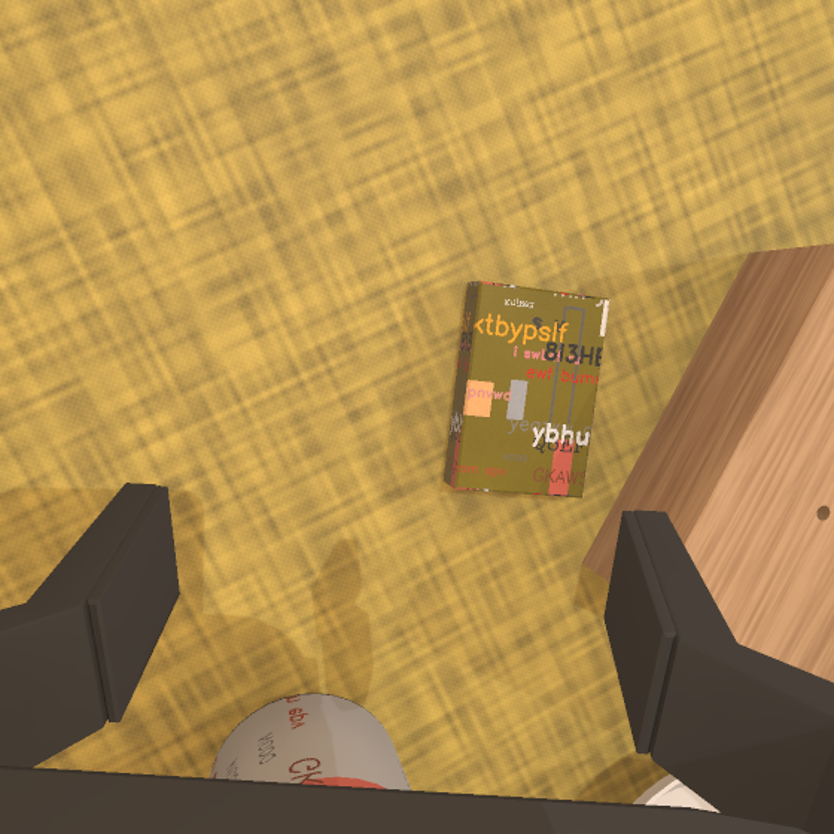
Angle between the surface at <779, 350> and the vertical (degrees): 1
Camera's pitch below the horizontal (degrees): 75
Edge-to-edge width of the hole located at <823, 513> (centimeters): 0.5
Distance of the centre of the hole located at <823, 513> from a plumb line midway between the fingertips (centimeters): 16.7
